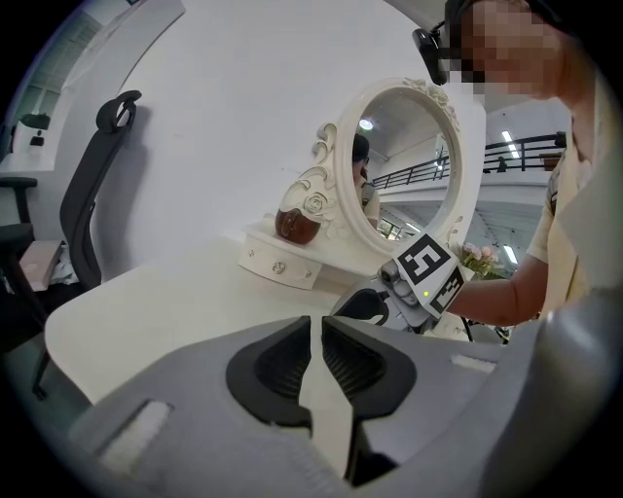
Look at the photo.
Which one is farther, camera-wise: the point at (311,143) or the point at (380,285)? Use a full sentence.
Comparing the point at (311,143) with the point at (380,285), the object at greater depth is the point at (311,143).
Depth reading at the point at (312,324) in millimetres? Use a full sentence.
The camera is separated from the point at (312,324) by 227 mm.
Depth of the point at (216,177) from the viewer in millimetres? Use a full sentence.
Along the camera's viewing axis, the point at (216,177) is 364 mm out.
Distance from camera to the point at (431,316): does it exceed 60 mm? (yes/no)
yes
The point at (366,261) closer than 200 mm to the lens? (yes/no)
no
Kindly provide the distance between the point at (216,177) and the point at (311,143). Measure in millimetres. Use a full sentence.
From the point at (216,177) to the point at (311,143) it is 290 mm.
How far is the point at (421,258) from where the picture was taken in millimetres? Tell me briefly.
The point at (421,258) is at a depth of 155 mm.
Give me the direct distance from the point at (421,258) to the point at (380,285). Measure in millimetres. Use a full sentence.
The vector from the point at (421,258) to the point at (380,285) has a length of 77 mm.
